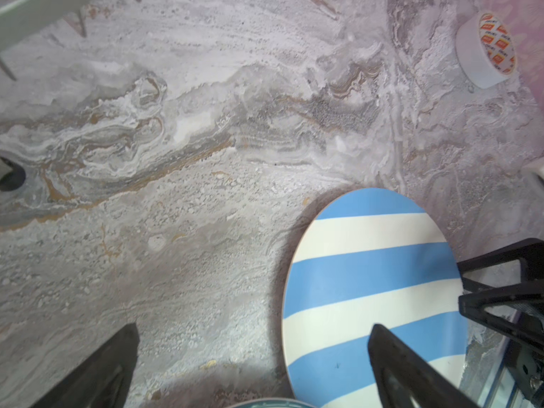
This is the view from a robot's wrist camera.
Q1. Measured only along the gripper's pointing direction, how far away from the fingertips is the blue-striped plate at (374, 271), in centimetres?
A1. approximately 10.1 centimetres

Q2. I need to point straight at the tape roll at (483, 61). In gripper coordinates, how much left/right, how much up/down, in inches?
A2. 11.7 inches to the right, 4.0 inches up

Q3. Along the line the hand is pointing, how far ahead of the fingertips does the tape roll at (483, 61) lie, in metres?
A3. approximately 0.279 metres

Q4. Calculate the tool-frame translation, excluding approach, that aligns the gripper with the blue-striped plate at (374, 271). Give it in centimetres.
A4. 11.0 centimetres to the right, 5.9 centimetres down

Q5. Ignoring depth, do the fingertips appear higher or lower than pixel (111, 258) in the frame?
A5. lower

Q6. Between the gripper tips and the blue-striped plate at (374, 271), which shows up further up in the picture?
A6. the blue-striped plate at (374, 271)

